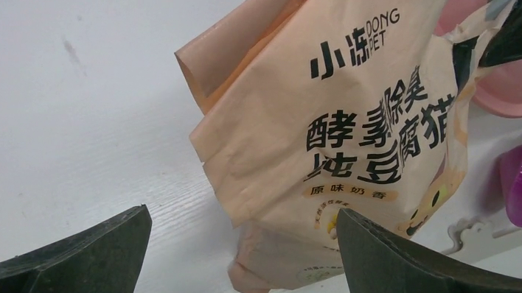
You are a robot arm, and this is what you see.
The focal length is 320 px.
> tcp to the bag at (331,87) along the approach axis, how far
About 2.6 centimetres.
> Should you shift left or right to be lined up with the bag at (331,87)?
Right.
